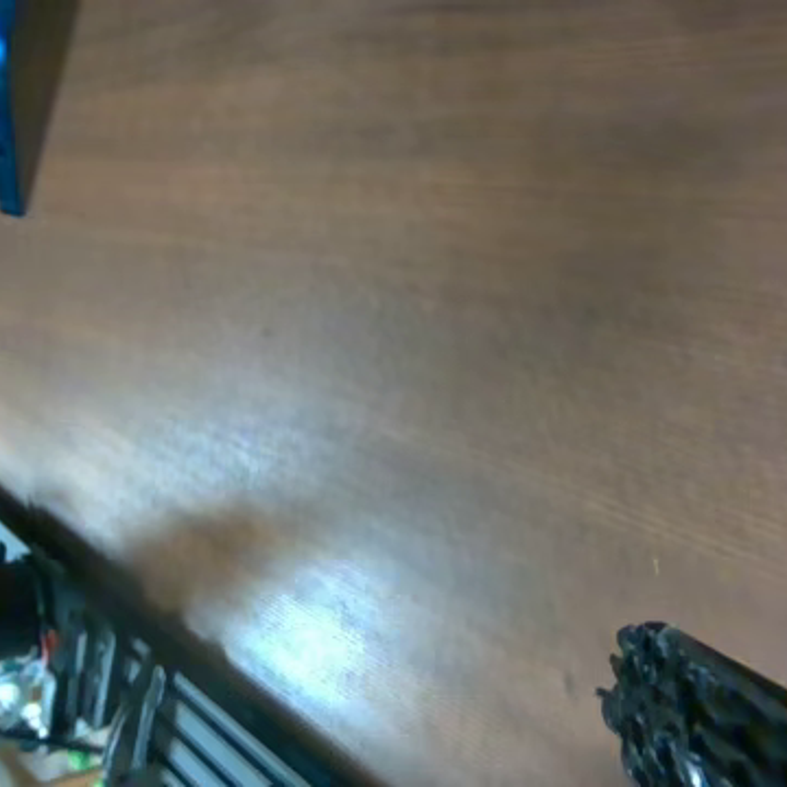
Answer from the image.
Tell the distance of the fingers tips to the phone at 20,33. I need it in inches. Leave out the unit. 6.6
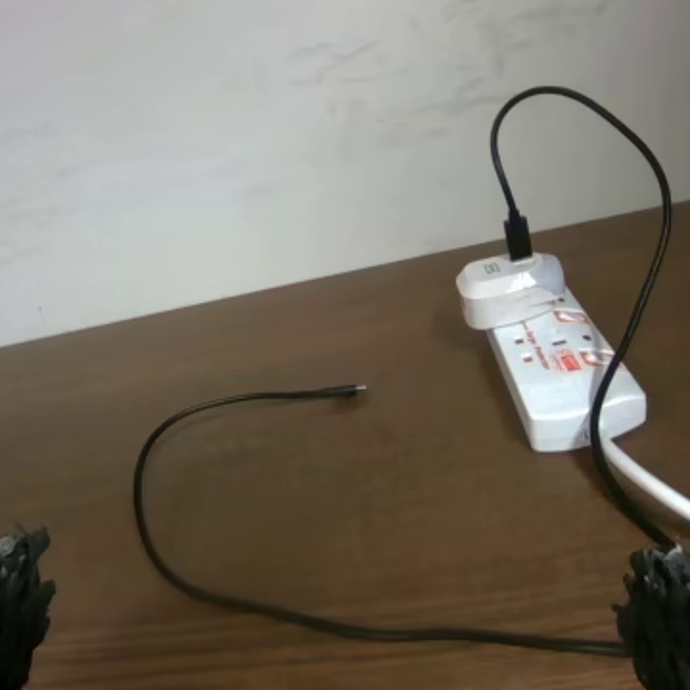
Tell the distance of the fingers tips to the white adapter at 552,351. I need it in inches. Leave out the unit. 12.4
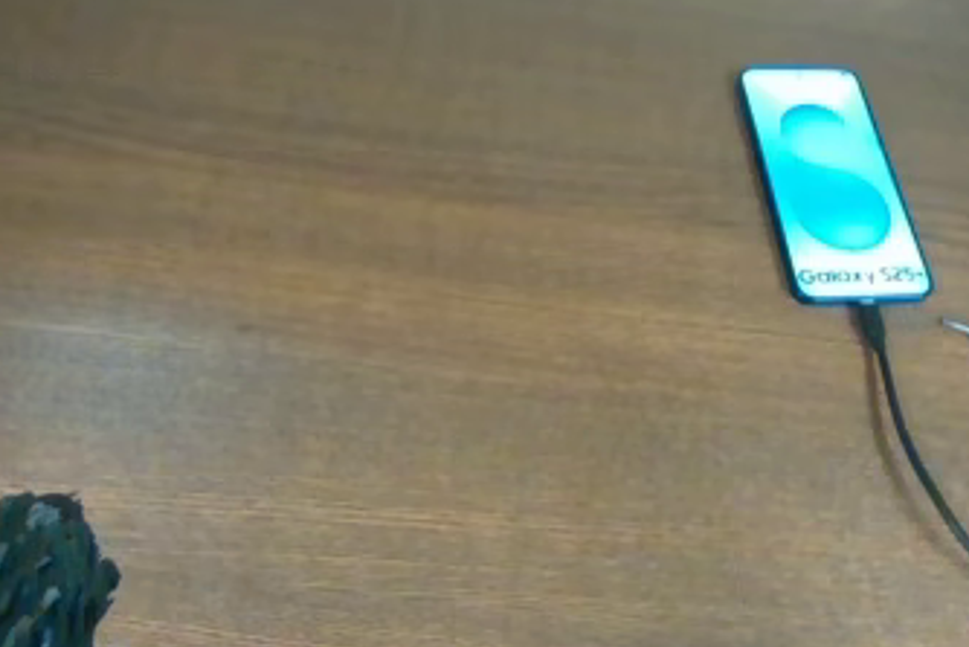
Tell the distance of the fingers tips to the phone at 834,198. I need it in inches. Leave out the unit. 17.5
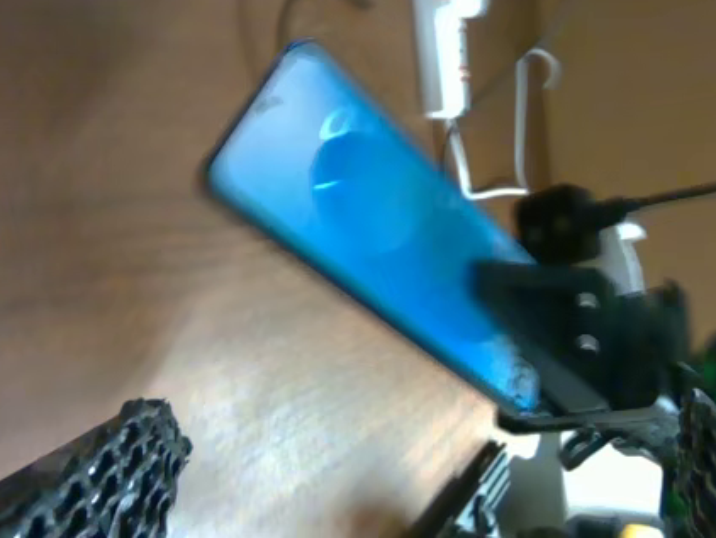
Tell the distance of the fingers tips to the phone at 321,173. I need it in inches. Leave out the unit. 4.3
